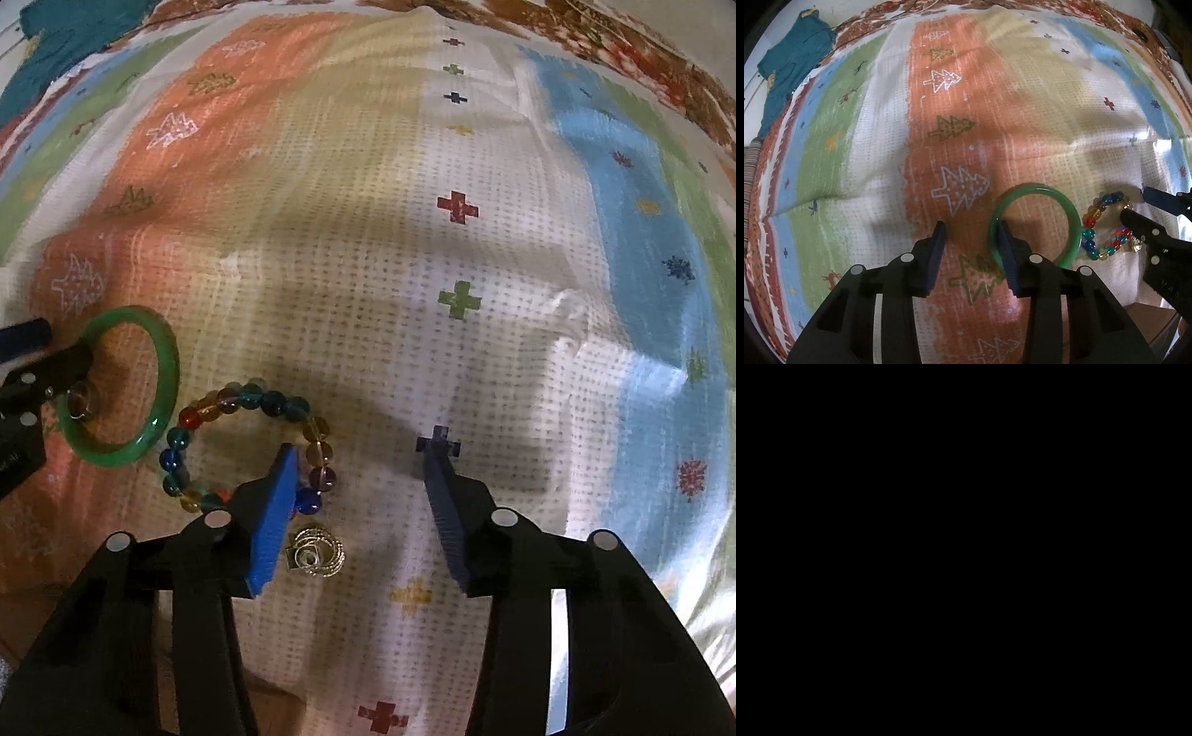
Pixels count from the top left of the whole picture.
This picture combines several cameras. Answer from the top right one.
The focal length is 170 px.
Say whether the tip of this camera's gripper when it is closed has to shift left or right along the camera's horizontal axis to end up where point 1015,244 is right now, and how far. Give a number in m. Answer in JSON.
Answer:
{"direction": "right", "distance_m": 0.025}

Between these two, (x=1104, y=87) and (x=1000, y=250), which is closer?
(x=1000, y=250)

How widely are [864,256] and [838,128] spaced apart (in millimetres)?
156

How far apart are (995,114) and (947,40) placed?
17.2 centimetres

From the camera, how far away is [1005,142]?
12.2 cm

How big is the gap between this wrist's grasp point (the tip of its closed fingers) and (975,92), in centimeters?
13.0

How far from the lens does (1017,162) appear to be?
0.417 ft

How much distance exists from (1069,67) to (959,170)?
20.2 centimetres

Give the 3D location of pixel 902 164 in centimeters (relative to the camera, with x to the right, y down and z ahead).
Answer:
(-5.2, -1.5, 12.3)

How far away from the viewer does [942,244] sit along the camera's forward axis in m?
0.11

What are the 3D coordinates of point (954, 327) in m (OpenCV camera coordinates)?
(-0.011, 0.103, 0.092)

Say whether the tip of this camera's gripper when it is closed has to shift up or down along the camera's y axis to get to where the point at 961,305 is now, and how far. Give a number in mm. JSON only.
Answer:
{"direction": "down", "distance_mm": 50}

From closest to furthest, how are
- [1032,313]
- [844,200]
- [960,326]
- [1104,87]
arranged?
[1032,313]
[960,326]
[844,200]
[1104,87]

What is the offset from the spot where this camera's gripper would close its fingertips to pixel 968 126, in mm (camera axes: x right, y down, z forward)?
(-2, -87, 16)

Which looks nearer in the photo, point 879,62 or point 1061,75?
point 1061,75

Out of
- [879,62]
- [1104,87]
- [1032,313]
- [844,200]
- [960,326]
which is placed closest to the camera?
[1032,313]

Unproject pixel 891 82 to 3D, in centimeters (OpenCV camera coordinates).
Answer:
(-9.9, -12.8, 17.1)

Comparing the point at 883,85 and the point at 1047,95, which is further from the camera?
the point at 883,85

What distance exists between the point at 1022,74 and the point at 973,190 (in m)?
0.15

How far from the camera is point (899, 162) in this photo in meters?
0.13

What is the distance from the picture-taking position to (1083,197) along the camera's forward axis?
0.12 meters

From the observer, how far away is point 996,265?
0.364ft

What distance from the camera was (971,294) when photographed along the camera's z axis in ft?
0.34

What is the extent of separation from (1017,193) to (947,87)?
130mm

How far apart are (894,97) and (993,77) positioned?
0.11 metres

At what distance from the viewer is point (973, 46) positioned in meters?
0.18

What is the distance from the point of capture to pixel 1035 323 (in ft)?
0.13
